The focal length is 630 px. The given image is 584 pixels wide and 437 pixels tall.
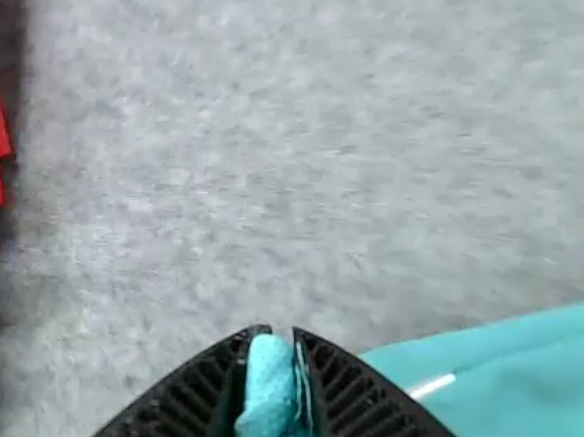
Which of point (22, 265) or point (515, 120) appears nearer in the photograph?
point (22, 265)

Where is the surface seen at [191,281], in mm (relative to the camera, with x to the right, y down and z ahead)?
(-39, 24, 243)

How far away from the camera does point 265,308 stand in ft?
0.792

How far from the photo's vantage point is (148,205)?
25.4 centimetres

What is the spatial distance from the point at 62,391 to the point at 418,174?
0.163 m

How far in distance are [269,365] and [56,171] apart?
16.5 centimetres

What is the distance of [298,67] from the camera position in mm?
285

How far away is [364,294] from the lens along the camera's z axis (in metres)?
0.247

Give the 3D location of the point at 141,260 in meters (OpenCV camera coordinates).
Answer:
(-0.058, 0.016, 0.245)

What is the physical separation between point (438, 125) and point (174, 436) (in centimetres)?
21.2

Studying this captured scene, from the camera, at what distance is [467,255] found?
0.256 metres

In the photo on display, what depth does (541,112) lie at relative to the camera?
28.6cm

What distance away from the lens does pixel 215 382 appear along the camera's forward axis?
0.391 ft

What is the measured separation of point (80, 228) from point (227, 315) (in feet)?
0.220

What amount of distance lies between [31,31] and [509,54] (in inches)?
8.48

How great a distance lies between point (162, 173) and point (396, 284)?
0.345 ft

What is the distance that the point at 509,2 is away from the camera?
0.310 m

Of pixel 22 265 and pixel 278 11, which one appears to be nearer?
pixel 22 265

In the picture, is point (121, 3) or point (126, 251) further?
point (121, 3)

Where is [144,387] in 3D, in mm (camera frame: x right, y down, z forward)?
(-53, 61, 226)

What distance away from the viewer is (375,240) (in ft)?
0.840
